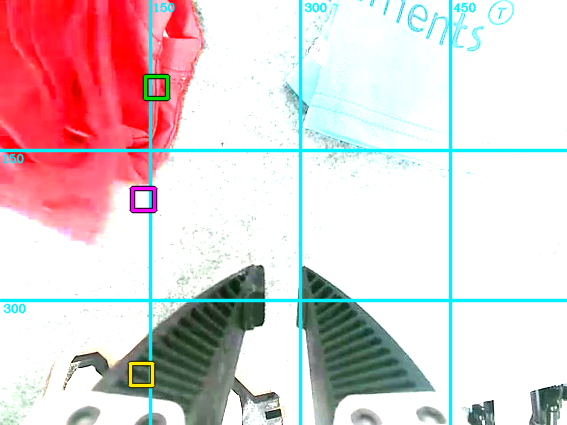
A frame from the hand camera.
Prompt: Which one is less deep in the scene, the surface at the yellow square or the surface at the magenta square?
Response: the surface at the yellow square

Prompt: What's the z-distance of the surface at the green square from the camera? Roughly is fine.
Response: 19cm

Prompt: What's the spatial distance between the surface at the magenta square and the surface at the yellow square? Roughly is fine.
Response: 15cm

